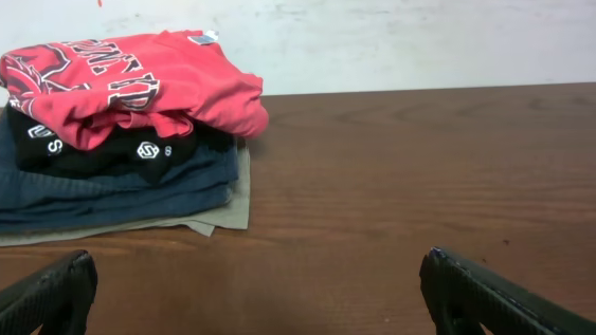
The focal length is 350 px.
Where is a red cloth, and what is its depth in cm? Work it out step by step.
Location: (147, 79)
Edge pixels: (9, 99), (261, 80)
Size in pixels = √((261 − 9)² + (99 − 80)²) = 253 px
Real size ≈ 24.8 cm
Depth = focal length × real size / size in pixels = 350 × 24.8 / 253 = 34.3 cm
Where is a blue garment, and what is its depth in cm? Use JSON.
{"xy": [8, 199], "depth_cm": 28.4}
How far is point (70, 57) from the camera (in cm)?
37.0
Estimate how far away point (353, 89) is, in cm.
62.3
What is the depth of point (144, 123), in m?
0.312
